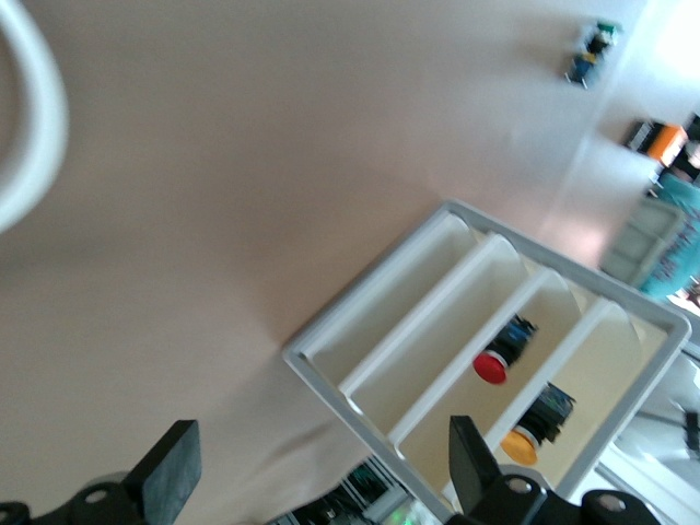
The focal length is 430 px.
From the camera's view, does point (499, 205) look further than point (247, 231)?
Yes

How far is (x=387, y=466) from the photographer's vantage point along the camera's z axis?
0.38 meters

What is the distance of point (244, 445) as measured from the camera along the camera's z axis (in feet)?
1.76

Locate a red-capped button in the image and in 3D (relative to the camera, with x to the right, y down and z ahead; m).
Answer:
(492,366), at (0.143, 0.102, 0.433)

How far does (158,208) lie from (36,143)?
8.1 centimetres

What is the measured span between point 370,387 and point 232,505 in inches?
13.00

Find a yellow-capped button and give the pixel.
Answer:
[522,445]

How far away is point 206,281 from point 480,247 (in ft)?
1.01

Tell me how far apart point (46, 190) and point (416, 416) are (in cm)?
33.8

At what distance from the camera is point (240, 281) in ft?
1.26

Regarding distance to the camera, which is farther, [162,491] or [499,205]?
[499,205]

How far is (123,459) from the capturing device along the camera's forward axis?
40.4 cm

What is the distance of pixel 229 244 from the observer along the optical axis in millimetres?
353

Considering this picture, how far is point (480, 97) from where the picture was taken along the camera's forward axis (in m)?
0.47

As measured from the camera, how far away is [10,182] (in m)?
0.23

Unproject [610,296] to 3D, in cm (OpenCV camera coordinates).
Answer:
(26.8, 3.1, 43.7)

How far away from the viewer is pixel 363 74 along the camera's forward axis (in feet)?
1.16

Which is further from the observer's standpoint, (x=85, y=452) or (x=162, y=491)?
(x=85, y=452)

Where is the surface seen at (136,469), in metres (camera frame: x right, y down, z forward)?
(-0.061, 0.056, 0.117)
